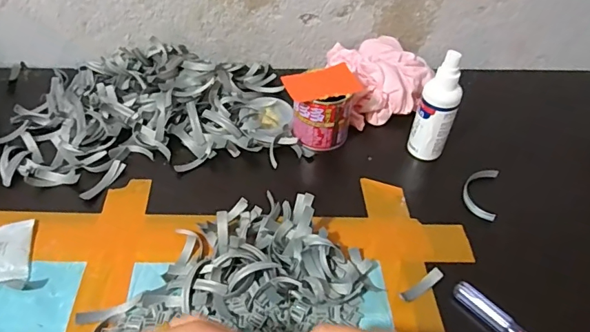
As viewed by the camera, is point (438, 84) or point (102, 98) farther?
point (102, 98)

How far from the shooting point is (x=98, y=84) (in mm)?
568

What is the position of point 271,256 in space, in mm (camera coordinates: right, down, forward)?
(-21, 79, 403)

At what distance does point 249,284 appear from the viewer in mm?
390

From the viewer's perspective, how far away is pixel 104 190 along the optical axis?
0.47 meters

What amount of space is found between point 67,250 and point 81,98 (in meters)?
0.21

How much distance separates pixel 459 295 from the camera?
0.40 metres

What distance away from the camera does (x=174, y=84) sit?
549 mm

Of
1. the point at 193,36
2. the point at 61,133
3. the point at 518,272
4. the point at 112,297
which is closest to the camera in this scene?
the point at 112,297

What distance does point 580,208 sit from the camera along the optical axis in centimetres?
68.7

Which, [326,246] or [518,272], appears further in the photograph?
[518,272]

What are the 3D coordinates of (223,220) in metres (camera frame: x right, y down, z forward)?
(-0.066, 0.050, 0.422)

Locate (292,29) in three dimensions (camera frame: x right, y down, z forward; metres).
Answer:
(-0.004, -0.183, 0.600)

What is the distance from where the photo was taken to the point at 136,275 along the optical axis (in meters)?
0.41

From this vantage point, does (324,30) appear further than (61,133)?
Yes

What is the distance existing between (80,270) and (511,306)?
64.7cm

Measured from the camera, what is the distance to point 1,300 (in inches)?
14.96

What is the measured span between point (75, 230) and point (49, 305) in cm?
7.7

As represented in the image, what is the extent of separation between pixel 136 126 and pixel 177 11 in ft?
0.55

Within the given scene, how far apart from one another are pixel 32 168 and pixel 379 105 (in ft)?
1.29

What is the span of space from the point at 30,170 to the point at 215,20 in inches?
11.18

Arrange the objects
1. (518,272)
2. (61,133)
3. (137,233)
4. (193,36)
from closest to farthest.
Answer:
(137,233) → (61,133) → (193,36) → (518,272)

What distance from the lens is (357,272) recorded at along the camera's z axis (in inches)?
16.15
